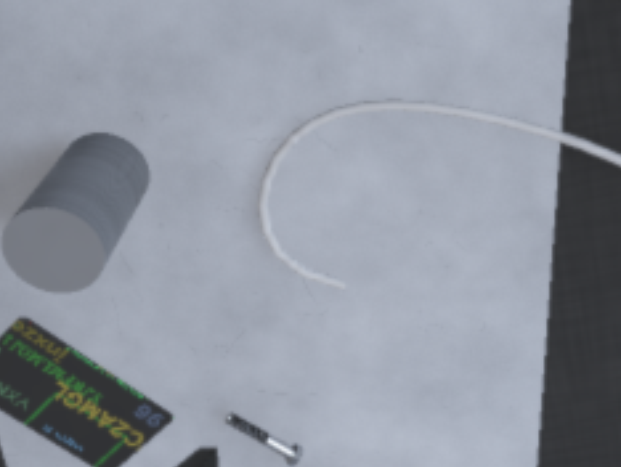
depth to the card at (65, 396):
17.0 in
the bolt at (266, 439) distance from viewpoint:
16.8 in
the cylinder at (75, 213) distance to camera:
12.1 in
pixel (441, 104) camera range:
13.1 in
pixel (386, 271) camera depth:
15.0 in
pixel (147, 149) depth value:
14.2 in
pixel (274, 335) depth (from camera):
15.9 in
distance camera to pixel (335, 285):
15.0 in
